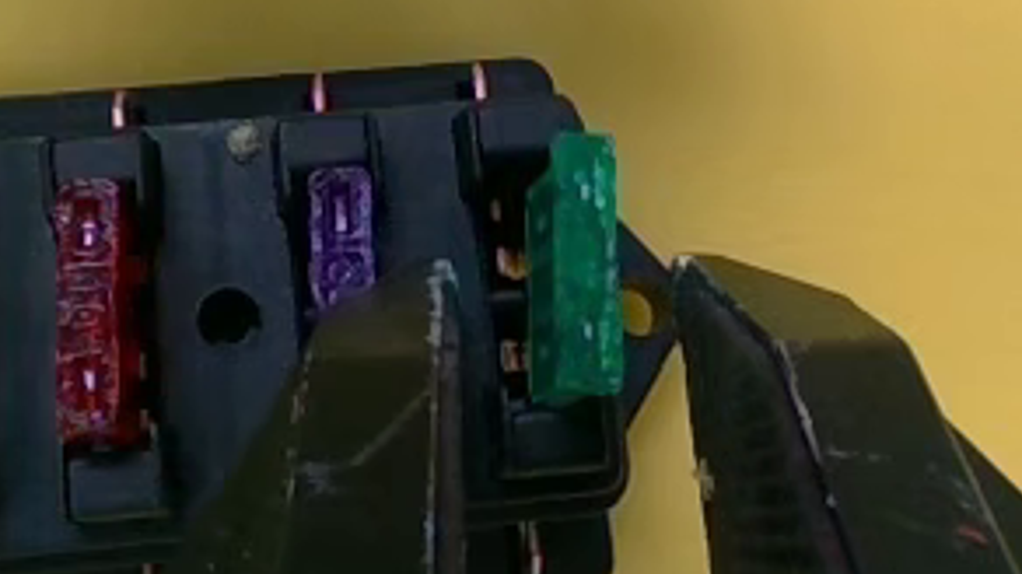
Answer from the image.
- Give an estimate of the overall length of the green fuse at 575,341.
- 0.8 in.
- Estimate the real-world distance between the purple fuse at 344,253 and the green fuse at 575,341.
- 0.8 in.
